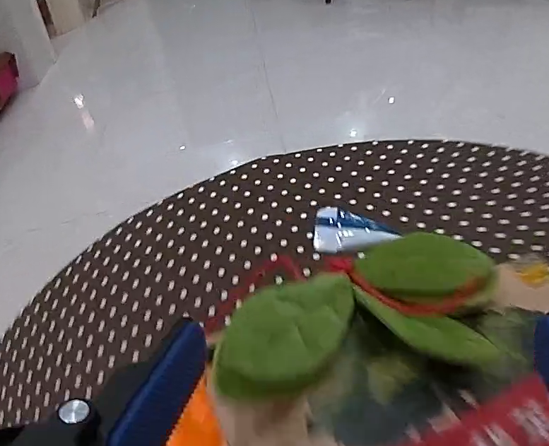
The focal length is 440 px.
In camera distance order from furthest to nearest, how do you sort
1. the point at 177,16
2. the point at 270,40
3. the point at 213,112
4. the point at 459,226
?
1. the point at 177,16
2. the point at 270,40
3. the point at 213,112
4. the point at 459,226

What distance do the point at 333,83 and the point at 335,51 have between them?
0.315 meters

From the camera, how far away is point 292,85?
1797 millimetres

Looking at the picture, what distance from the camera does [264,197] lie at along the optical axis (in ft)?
0.983

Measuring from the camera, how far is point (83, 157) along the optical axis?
1.758 metres

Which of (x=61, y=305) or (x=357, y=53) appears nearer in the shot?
(x=61, y=305)

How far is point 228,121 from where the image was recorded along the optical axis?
5.570 ft

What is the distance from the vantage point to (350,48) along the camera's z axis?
1953mm

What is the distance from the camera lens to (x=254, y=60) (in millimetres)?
2045

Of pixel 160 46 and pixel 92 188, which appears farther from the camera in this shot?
pixel 160 46

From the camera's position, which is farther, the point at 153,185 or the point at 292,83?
the point at 292,83

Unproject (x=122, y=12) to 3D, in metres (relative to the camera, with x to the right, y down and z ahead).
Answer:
(-1.405, -1.764, 3.337)

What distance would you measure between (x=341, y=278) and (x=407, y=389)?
0.054 m

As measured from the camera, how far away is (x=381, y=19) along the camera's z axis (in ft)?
7.061

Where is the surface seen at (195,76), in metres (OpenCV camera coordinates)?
(-0.411, -0.705, 2.055)

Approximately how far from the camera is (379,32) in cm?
204.0

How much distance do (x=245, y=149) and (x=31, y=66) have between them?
2.030 metres

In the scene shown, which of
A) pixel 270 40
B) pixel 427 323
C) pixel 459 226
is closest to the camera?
pixel 427 323

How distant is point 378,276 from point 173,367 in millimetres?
105

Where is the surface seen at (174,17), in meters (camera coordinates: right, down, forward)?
(-0.783, -1.444, 2.859)

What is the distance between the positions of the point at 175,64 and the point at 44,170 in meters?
0.899

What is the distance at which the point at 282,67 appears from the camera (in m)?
1.935

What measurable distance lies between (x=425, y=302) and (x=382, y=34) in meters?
2.150
